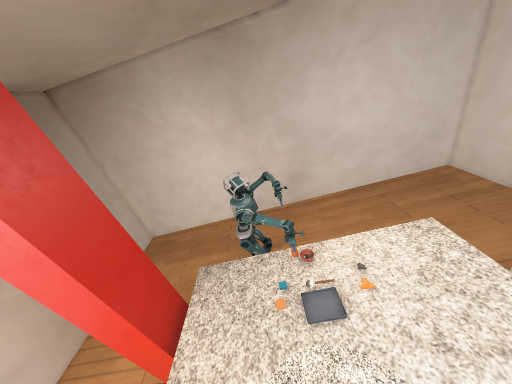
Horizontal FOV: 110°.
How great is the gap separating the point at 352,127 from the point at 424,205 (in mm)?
1625

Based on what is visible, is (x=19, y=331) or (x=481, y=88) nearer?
(x=19, y=331)

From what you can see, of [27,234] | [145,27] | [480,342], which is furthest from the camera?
[145,27]

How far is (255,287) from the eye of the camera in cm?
141.1

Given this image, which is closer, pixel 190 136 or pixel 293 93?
pixel 293 93

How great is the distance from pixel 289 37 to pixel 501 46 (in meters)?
2.720

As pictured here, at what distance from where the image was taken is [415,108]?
2908mm

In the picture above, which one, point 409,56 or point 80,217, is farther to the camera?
point 409,56

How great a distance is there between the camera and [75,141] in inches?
115.43

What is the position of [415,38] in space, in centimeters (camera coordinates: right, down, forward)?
(218.8, -210.6, 247.0)

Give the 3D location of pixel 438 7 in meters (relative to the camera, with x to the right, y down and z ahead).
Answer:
(2.353, -2.379, 2.322)

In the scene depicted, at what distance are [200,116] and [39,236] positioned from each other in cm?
249.5

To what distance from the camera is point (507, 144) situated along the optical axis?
8.213ft

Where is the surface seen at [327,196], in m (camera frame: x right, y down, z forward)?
(1.427, 0.090, 3.594)

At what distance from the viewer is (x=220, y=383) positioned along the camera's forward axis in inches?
38.93

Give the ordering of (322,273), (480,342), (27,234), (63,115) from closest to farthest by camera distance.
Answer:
(27,234) < (480,342) < (322,273) < (63,115)

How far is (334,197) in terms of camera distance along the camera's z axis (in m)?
3.506

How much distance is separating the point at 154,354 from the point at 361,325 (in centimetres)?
148.6

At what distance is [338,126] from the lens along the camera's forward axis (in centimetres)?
301.3

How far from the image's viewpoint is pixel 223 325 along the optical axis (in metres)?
1.238

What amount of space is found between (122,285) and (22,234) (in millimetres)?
581

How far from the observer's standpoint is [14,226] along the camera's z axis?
757 mm

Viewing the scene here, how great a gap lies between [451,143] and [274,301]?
4200 millimetres
